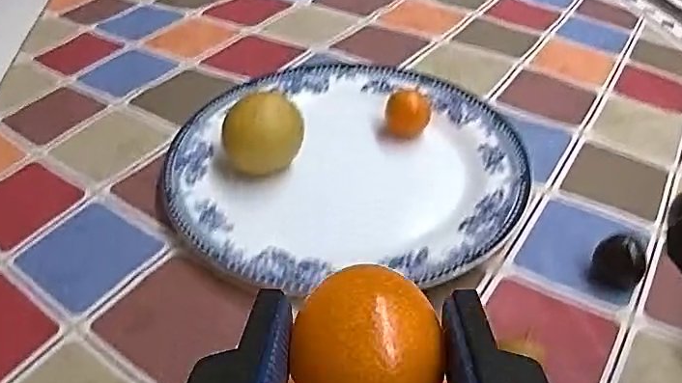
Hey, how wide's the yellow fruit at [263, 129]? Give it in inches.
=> The physical width of the yellow fruit at [263, 129] comes out to 1.8 inches.
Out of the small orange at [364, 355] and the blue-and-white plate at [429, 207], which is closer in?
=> Checking the small orange at [364, 355] against the blue-and-white plate at [429, 207], the one with less depth is the small orange.
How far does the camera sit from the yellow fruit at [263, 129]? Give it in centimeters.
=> From the lens, the yellow fruit at [263, 129] is about 33.0 centimeters away.
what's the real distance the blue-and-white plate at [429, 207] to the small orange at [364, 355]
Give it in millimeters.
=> As the crow flies, the blue-and-white plate at [429, 207] to the small orange at [364, 355] is 234 millimeters.
